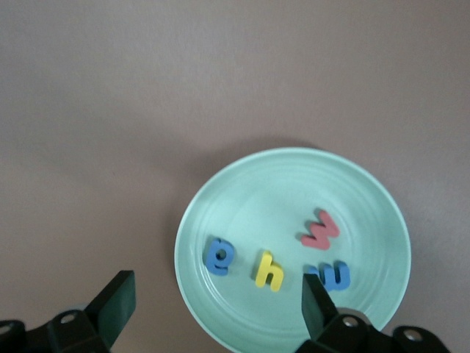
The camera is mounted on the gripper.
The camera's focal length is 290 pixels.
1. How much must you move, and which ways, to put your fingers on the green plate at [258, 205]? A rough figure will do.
Right 3 cm, up 3 cm, forward 10 cm
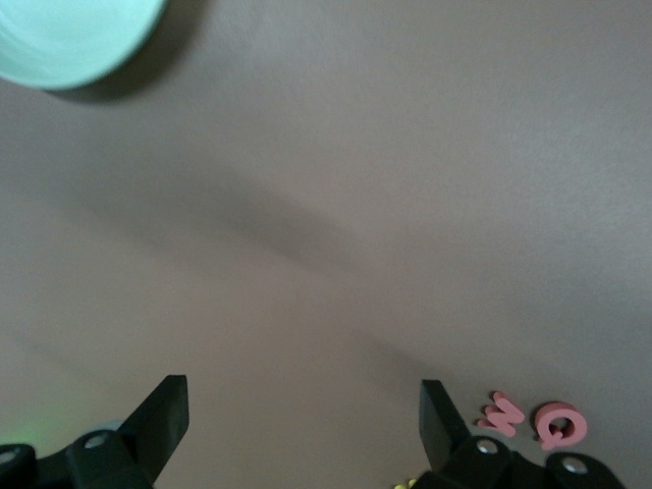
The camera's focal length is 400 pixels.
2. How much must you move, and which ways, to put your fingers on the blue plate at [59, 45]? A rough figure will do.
Left 17 cm, up 19 cm, forward 12 cm
